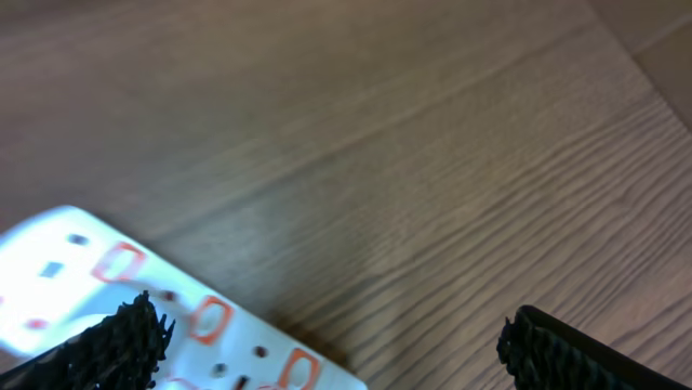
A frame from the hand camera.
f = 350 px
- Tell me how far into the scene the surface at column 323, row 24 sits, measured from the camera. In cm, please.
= 26.5
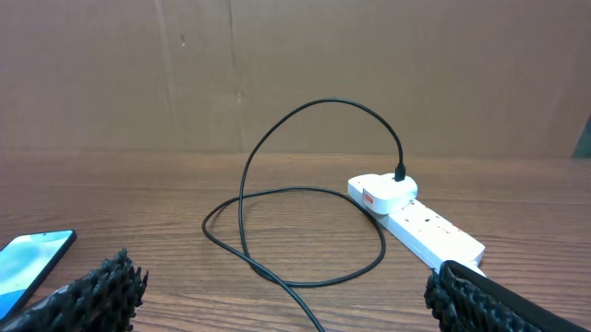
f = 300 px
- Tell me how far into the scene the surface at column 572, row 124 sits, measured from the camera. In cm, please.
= 55.0
